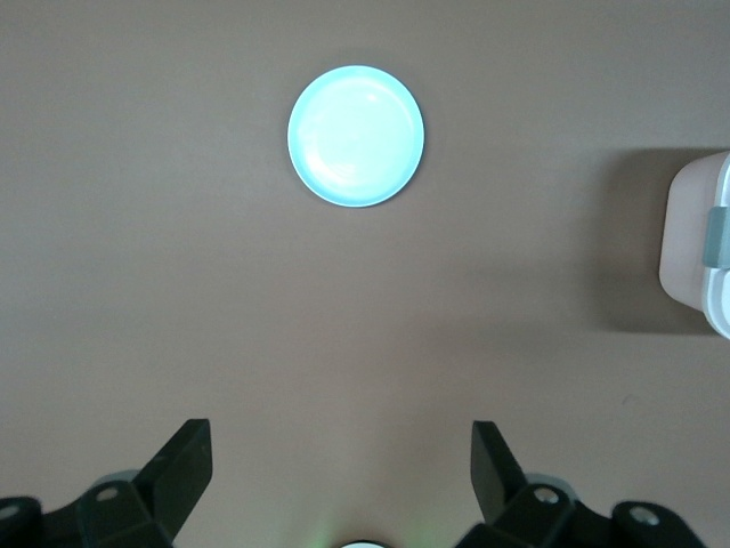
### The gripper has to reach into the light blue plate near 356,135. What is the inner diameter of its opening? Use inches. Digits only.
6.7

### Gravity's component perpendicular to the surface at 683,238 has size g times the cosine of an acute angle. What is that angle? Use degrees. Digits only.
82

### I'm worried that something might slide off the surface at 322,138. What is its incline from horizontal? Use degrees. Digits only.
1

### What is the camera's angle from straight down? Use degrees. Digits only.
9

